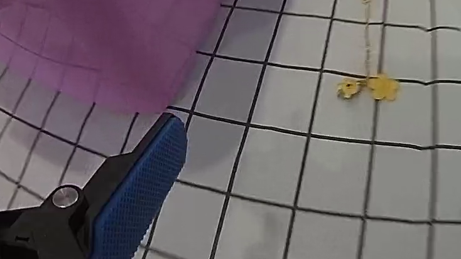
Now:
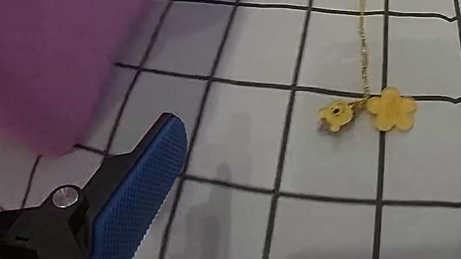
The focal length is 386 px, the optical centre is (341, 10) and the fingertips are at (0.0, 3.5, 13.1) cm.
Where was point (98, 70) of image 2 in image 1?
[186, 55]
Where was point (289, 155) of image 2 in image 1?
[317, 114]
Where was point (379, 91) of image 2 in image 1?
[376, 75]
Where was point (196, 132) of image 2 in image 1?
[256, 97]
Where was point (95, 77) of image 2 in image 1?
[184, 60]
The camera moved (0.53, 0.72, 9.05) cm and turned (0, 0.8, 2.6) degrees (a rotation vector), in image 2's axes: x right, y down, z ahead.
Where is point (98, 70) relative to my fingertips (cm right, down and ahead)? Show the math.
In image 1: (186, 55)
Lens distortion: too large to triangulate
Estimated depth ≈ 14.7 cm
Right of the camera ≈ -10.9 cm
Down from the camera ≈ 2.7 cm
Offset = (right, down, depth) - fingertips = (-10.9, 2.7, 14.7) - (0.0, 3.5, 13.1) = (-10.9, -0.8, 1.6) cm
Would the fingertips close on that exact spot? no
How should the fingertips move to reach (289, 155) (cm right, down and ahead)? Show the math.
In image 1: (317, 114)
Lens distortion: too large to triangulate
Estimated depth ≈ 14.1 cm
Right of the camera ≈ -2.0 cm
Down from the camera ≈ 5.6 cm
Offset = (right, down, depth) - fingertips = (-2.0, 5.6, 14.1) - (0.0, 3.5, 13.1) = (-2.0, 2.1, 1.0) cm
Would the fingertips close on that exact spot? no
